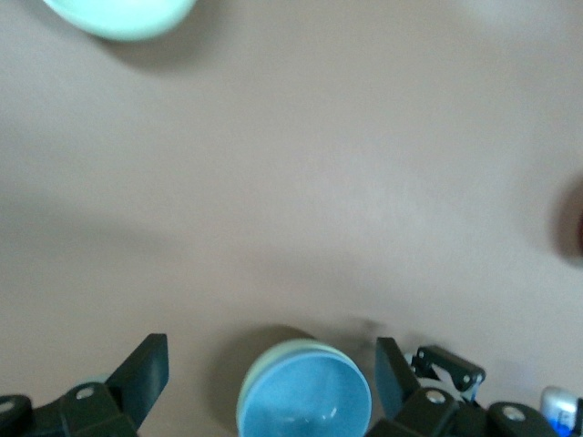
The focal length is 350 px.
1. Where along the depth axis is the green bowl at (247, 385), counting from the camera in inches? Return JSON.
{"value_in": 13.4}
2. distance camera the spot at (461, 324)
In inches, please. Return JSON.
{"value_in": 17.5}
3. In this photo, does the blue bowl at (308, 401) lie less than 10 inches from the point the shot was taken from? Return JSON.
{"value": false}
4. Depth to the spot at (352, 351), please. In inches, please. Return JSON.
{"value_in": 16.4}
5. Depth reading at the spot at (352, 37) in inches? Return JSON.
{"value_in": 14.3}
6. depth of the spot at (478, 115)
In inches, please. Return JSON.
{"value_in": 16.1}
